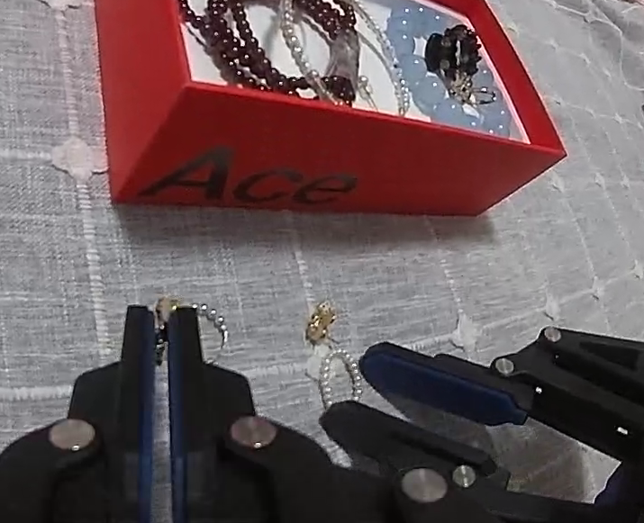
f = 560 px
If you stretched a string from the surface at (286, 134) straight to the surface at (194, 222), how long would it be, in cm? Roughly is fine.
5
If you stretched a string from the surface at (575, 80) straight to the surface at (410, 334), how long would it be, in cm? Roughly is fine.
36
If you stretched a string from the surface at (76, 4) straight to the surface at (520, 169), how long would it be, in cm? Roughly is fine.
19
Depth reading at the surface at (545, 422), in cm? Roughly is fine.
18
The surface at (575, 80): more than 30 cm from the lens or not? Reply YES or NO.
YES
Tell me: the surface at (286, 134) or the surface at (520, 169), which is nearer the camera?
surface at (286, 134)
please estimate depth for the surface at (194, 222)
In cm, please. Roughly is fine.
17
